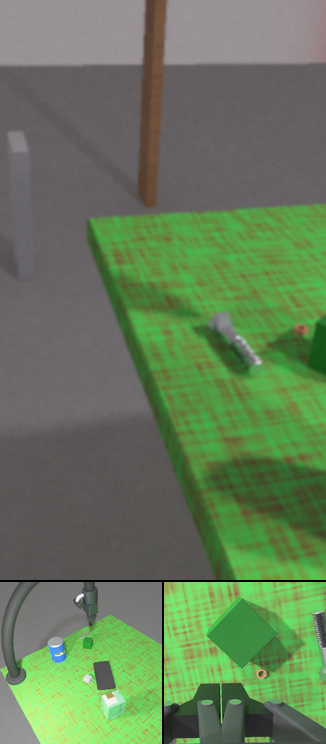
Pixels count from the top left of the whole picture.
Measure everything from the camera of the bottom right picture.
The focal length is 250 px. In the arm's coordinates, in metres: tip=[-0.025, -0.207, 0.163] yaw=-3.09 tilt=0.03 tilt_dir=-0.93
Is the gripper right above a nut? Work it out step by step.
Nut: at (262, 676)
Where the gripper would land: (221, 648)
Gap right in the image ~ 0.042 m
Gap up in the image ~ -0.039 m
Image right, in the arm's axes = (cos(yaw), sin(yaw)) = (cos(-3.09), sin(-3.09)) = (-0.999, -0.052)
Image up, in the arm's axes = (-sin(yaw), cos(yaw)) = (0.052, -0.999)
Move = gap right * image right + gap up * image up = 0.042 * (-0.999, -0.052) + (-0.039) * (0.052, -0.999) = (-0.044, 0.037) m
New position = tip + move = (-0.025, -0.207) + (-0.044, 0.037) = (-0.069, -0.170) m
Distance to move = sqrt((-0.044)**2 + 0.037**2) = 0.057 m
Lined up (within 0.02 m)? 0.057 >= 0.02, so no
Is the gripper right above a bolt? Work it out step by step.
Bolt: at (325, 648)
Where the gripper would land: (221, 648)
Gap right in the image ~ 0.099 m
Gap up in the image ~ -0.009 m
Image right, in the arm's axes = (cos(yaw), sin(yaw)) = (cos(-3.09), sin(-3.09)) = (-0.999, -0.052)
Image up, in the arm's axes = (-sin(yaw), cos(yaw)) = (0.052, -0.999)
Move = gap right * image right + gap up * image up = 0.099 * (-0.999, -0.052) + (-0.009) * (0.052, -0.999) = (-0.099, 0.004) m
New position = tip + move = (-0.025, -0.207) + (-0.099, 0.004) = (-0.124, -0.203) m
Distance to move = sqrt((-0.099)**2 + 0.004**2) = 0.099 m
Lined up (within 0.02 m)? 0.099 >= 0.02, so no
